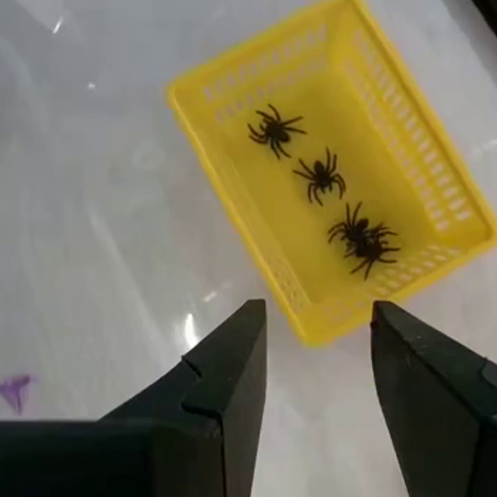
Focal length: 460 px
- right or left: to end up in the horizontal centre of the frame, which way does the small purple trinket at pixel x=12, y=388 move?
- right
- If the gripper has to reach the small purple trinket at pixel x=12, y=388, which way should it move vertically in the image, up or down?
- down
